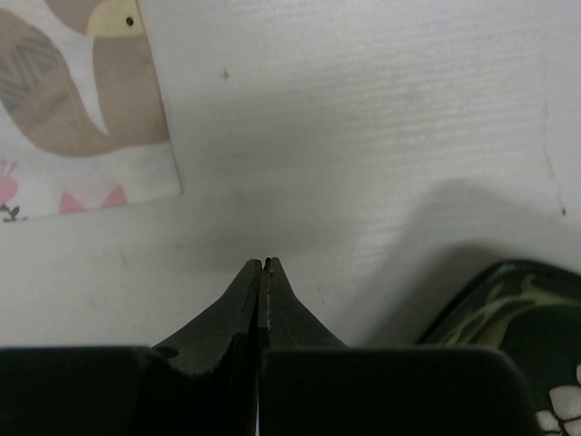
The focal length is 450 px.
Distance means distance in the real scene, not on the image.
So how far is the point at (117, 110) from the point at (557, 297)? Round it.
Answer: approximately 6 inches
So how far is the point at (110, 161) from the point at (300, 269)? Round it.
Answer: approximately 3 inches
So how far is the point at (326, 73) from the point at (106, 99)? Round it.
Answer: approximately 3 inches
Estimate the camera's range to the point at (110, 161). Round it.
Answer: approximately 6 inches
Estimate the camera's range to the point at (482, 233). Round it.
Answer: approximately 6 inches
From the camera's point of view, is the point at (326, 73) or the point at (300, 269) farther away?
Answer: the point at (300, 269)
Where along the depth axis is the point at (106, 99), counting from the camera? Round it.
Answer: approximately 6 inches
